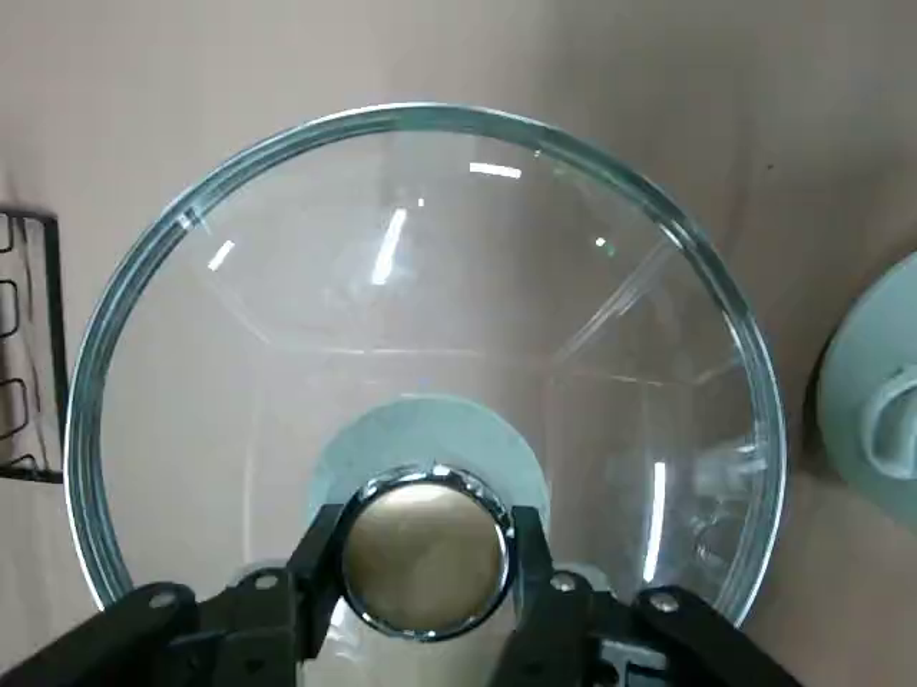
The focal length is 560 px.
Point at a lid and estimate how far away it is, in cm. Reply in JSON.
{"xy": [460, 349], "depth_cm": 39.2}
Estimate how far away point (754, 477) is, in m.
0.193
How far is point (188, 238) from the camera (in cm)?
19.8
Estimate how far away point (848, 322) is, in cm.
41.3
